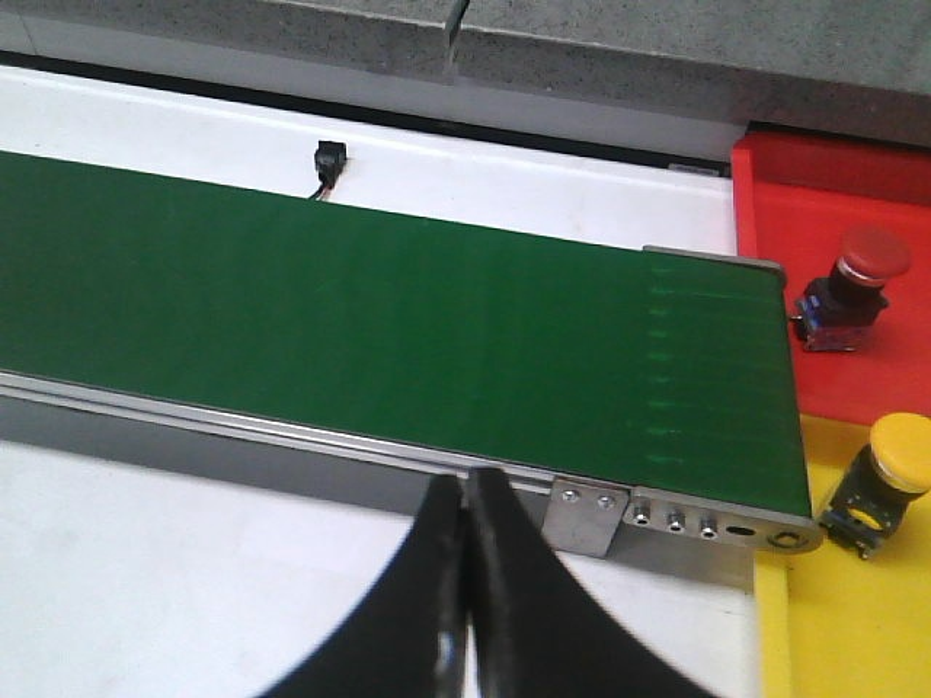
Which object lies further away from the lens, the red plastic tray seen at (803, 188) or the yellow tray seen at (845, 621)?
The red plastic tray.
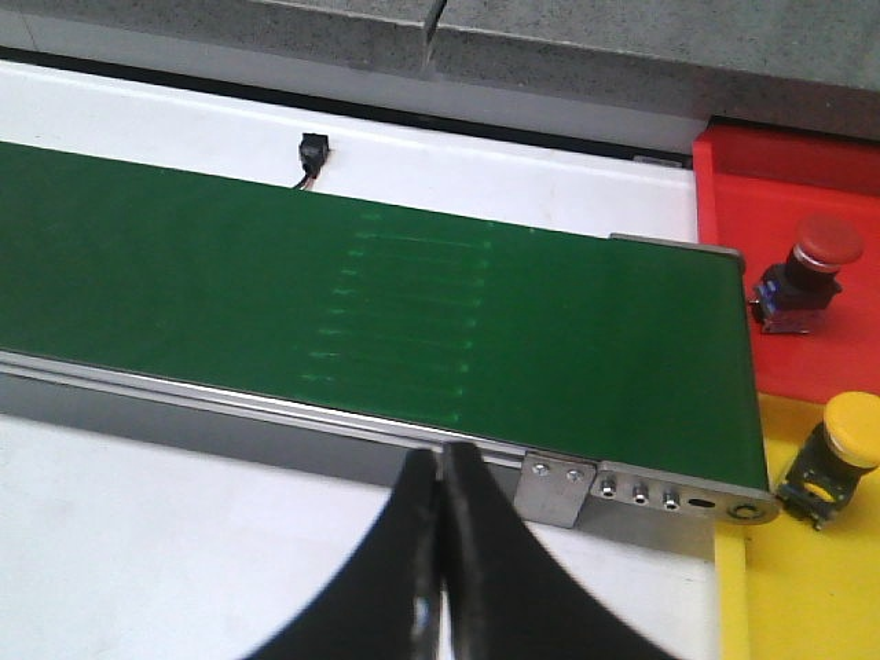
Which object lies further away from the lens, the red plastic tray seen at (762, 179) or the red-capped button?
The red plastic tray.
